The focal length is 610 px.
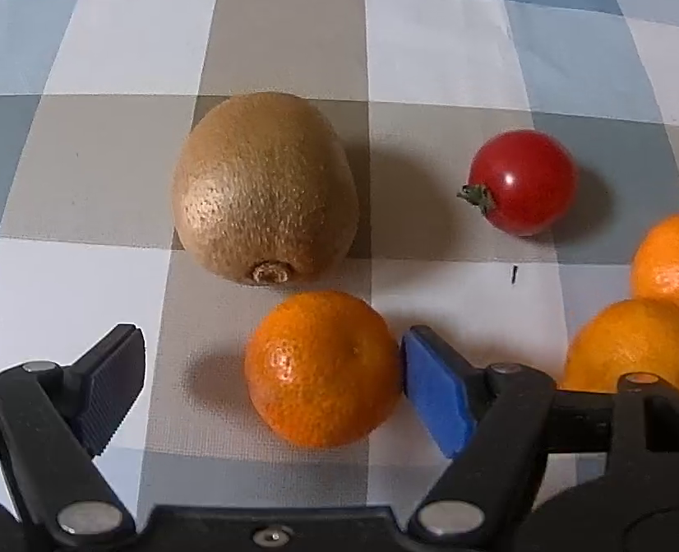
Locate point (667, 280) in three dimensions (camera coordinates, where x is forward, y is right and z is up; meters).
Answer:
(0.165, 0.099, -0.004)

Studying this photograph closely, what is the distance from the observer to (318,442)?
0.483 feet

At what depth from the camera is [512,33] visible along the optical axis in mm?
238

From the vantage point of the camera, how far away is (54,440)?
76mm

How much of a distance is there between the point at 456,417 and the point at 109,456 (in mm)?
104

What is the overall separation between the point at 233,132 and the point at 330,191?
0.098 ft

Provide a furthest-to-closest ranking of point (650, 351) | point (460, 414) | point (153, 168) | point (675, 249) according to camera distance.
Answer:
point (153, 168) → point (675, 249) → point (650, 351) → point (460, 414)

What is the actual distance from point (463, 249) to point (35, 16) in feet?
0.667

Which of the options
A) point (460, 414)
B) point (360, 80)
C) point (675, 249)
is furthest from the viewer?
point (360, 80)

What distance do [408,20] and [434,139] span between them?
0.061 m

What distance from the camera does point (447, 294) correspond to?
0.190 metres

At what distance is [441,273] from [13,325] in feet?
0.449

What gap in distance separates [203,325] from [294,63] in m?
0.107

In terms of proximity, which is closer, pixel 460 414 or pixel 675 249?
pixel 460 414

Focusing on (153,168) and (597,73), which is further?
(597,73)

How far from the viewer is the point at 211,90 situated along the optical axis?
21.6 cm

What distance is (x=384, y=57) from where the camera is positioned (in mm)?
227

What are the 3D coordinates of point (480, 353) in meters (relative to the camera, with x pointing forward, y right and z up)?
(0.183, 0.043, -0.024)

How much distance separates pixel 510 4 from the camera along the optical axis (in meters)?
0.246

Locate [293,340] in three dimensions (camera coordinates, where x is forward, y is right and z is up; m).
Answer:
(0.146, -0.011, -0.015)

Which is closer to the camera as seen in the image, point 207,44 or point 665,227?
point 665,227

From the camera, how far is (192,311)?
0.182 metres

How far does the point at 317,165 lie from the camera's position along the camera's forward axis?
6.15 inches
